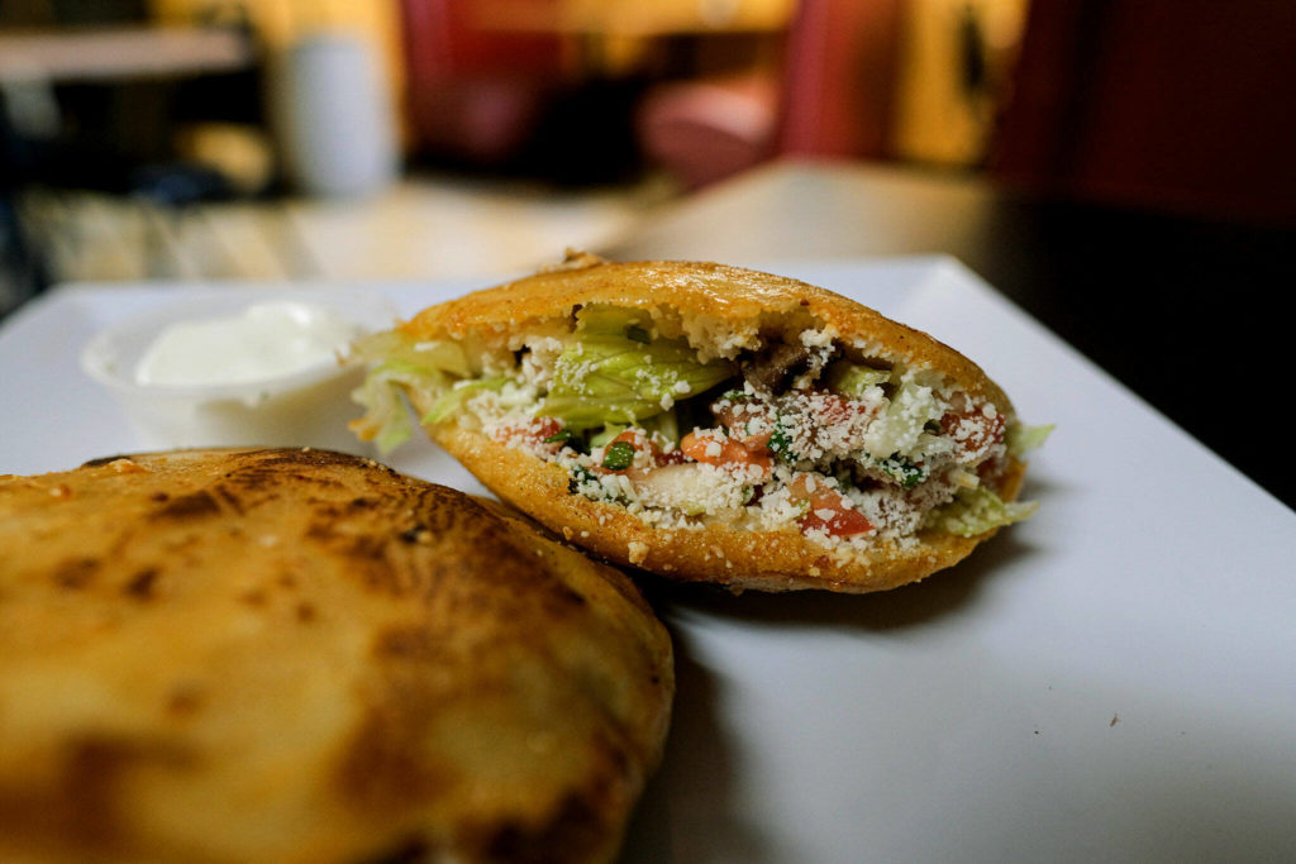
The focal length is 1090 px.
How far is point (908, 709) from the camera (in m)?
0.173
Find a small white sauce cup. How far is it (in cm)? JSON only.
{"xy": [244, 401], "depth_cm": 24.0}
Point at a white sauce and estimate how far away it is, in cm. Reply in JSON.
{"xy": [244, 345], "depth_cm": 25.2}
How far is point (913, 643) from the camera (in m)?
0.185
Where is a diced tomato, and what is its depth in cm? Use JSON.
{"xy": [827, 509], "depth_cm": 19.1}
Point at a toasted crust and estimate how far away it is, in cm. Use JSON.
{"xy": [709, 328], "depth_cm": 19.1}
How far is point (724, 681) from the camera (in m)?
0.179
